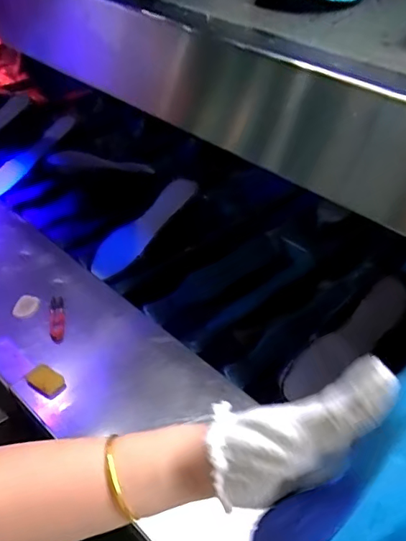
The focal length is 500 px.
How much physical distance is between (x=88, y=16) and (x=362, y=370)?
533 mm

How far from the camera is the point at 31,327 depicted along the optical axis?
772 mm

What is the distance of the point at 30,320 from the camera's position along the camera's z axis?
78.7 centimetres

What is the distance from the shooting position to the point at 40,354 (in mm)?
728

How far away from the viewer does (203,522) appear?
111.8 centimetres

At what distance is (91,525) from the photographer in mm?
310

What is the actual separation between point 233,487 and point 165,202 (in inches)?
29.86

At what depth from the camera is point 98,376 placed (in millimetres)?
694

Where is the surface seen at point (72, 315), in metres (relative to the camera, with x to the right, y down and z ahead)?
(-0.217, 0.077, 0.807)

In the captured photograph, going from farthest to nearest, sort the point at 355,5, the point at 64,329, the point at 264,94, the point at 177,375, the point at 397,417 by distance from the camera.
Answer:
1. the point at 64,329
2. the point at 177,375
3. the point at 355,5
4. the point at 264,94
5. the point at 397,417

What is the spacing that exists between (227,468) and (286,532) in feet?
0.20

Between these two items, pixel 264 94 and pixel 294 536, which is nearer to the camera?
pixel 294 536

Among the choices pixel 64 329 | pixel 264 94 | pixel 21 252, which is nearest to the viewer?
pixel 264 94

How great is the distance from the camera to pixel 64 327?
777mm

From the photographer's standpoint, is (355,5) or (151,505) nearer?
(151,505)

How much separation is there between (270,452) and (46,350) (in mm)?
539

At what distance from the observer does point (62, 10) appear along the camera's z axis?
0.67 meters

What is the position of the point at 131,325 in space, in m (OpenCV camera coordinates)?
(-0.115, 0.091, 0.789)

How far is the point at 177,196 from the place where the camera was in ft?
3.28

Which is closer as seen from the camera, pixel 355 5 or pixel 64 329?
pixel 355 5

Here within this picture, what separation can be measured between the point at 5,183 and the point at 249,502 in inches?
40.68

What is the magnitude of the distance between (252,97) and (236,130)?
0.03 meters

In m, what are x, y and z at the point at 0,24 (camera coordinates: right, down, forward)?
(-0.304, -0.356, 0.796)
